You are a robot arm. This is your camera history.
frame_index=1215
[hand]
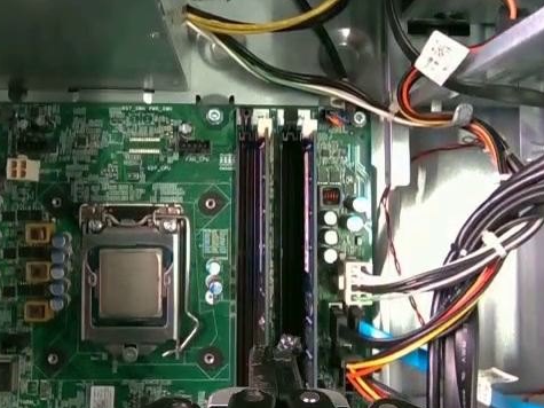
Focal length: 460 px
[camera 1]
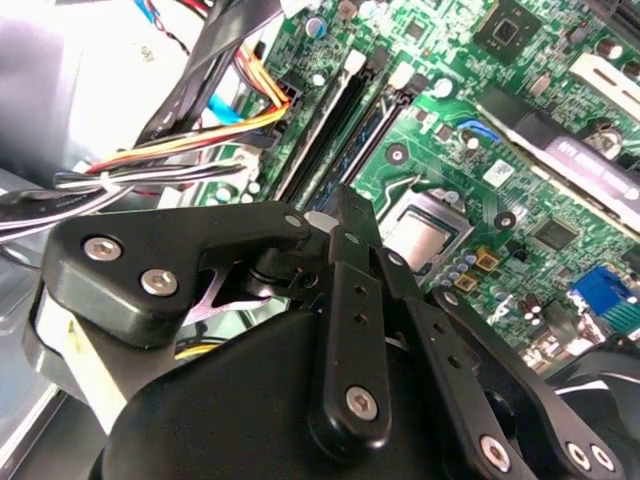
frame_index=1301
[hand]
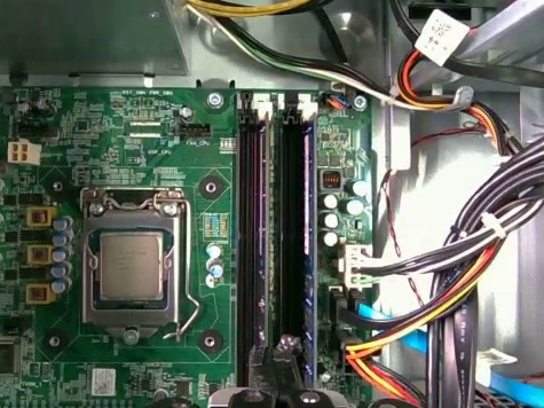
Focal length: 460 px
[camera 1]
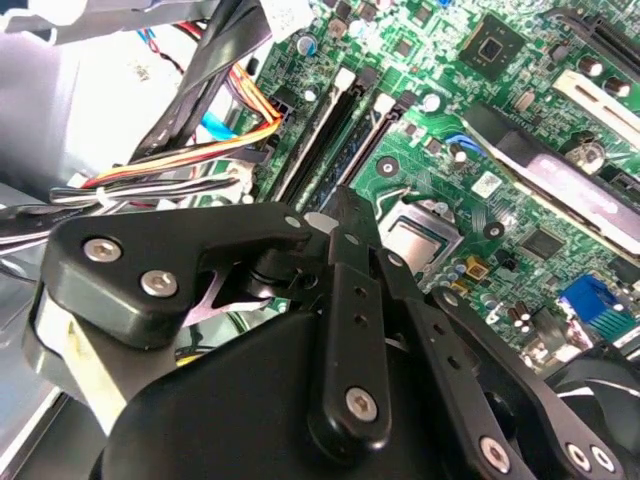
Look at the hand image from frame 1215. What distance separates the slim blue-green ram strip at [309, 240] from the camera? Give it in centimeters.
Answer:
20.9cm
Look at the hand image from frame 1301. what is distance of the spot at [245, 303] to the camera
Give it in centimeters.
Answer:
22.3cm
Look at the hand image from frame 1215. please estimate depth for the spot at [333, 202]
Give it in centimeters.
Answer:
22.2cm
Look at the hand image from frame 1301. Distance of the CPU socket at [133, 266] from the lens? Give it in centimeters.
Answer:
21.4cm
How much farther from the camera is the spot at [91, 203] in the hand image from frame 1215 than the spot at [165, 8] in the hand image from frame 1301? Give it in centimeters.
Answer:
6.5cm
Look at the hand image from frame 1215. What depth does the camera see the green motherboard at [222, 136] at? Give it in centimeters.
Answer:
22.4cm
